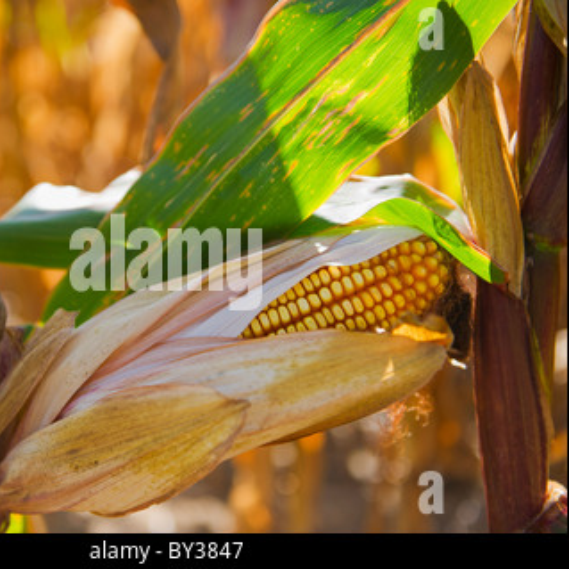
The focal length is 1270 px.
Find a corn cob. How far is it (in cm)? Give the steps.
Pixel: (361, 293)
Edge pixels: (243, 330), (450, 266)
Apparent size = sqrt((450 - 243)**2 + (330 - 266)**2) = 217 px
Real size ~ 9.7 cm
Distance from the camera = focal length * real size / apparent size = 1270 * 9.7 / 217 = 56.8 cm
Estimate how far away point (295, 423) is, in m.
0.538
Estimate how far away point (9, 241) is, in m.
0.706
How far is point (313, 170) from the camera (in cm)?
57.9
